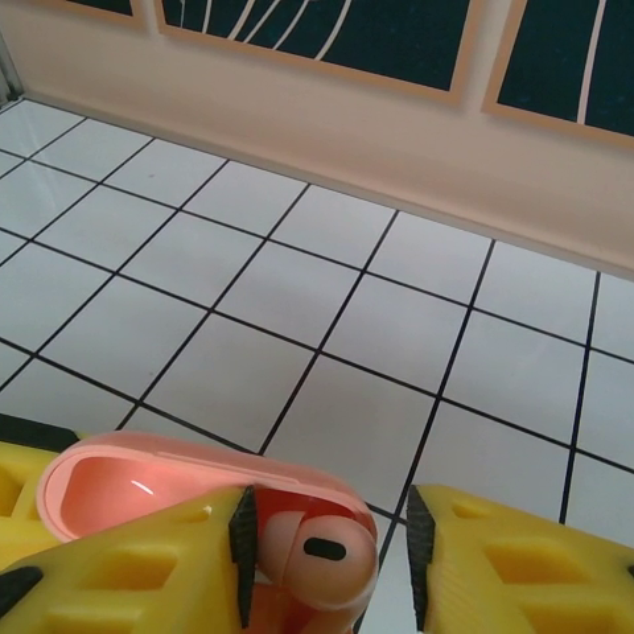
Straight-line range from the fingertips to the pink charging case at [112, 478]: 39 mm.
